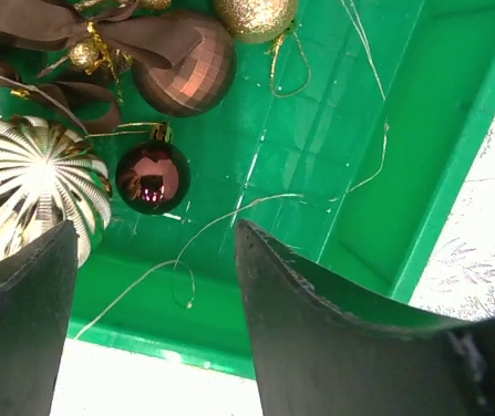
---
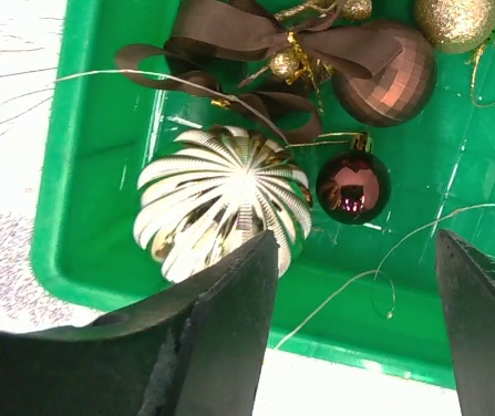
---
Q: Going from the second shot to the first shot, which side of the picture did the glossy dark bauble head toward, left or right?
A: left
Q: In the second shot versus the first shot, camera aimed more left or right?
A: left
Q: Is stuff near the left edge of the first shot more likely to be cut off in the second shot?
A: no
